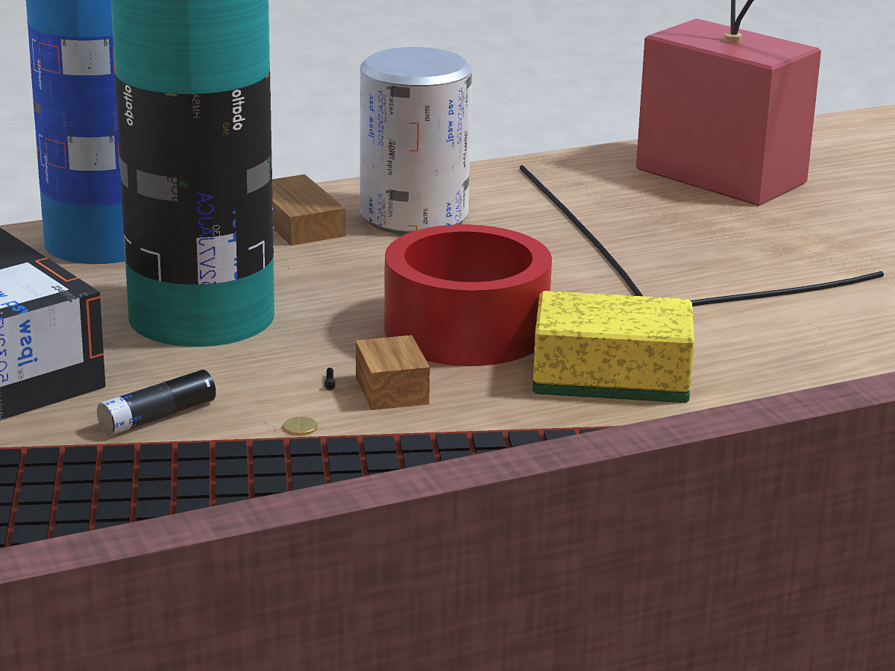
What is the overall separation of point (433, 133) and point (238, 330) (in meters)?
0.21

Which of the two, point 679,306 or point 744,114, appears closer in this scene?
point 679,306

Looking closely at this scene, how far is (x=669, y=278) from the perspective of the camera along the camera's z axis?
1240mm

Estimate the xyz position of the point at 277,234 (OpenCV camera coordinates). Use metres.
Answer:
(-0.113, -0.067, 1.293)

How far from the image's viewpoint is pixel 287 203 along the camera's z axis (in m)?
1.29

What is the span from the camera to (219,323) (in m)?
1.13

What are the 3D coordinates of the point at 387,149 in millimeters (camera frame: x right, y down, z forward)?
(-39, -122, 1271)

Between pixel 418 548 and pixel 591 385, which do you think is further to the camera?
pixel 591 385

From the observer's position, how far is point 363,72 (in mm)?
1268

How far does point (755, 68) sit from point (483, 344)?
0.34 m

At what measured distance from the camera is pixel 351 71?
3597 mm

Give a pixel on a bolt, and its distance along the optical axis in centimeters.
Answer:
[330,379], 108.7 centimeters

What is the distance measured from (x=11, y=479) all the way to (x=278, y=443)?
0.14m

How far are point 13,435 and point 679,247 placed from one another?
0.47m

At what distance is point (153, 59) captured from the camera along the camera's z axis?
1064 millimetres

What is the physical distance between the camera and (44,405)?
1063mm

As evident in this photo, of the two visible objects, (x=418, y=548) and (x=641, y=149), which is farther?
(x=641, y=149)

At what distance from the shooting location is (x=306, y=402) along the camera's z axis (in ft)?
3.53
